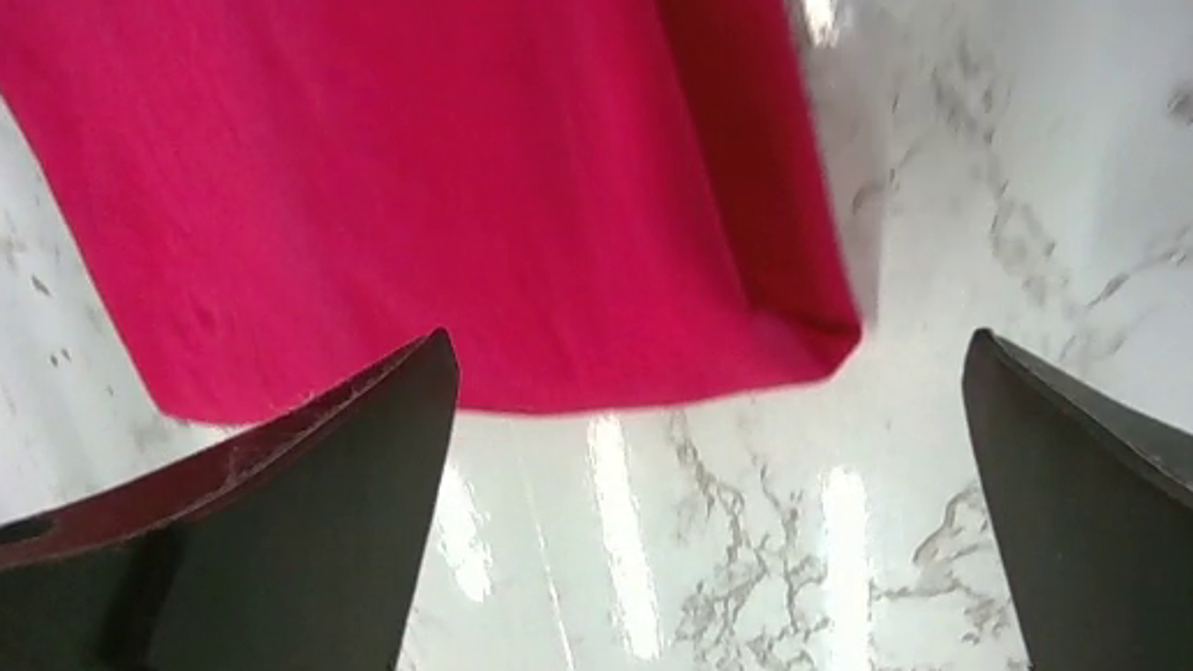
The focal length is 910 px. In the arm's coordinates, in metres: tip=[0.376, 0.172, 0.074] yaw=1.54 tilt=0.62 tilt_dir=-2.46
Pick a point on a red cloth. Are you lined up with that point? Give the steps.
Red cloth: pixel (387, 38)
Spot straight below the gripper: (819, 238)
Offset right in the image: about -0.106 m
Offset up in the image: about 0.037 m
Image right, in the arm's axes = (cos(yaw), sin(yaw)) = (cos(1.54), sin(1.54)) = (0.031, 1.000)
Image up, in the arm's axes = (-sin(yaw), cos(yaw)) = (-1.000, 0.031)
Move = offset right * image right + offset up * image up = -0.106 * (0.031, 1.000) + 0.037 * (-1.000, 0.031) = (-0.040, -0.105) m
Goal = tip + move = (0.376, 0.172) + (-0.040, -0.105) = (0.336, 0.067) m
Length of the move = sqrt((-0.040)^2 + (-0.105)^2) = 0.112 m
Lined up (within 0.02 m)? 0.112 >= 0.02, so no
